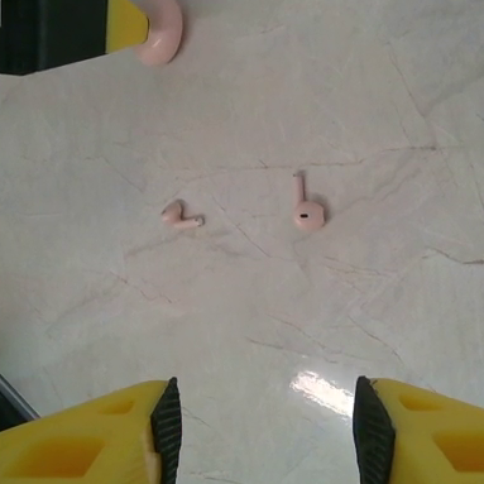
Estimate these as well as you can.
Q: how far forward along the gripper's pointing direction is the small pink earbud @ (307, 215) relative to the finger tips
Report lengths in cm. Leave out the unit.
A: 16.1
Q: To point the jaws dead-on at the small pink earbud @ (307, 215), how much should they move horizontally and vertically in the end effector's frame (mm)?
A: right: 23, down: 39
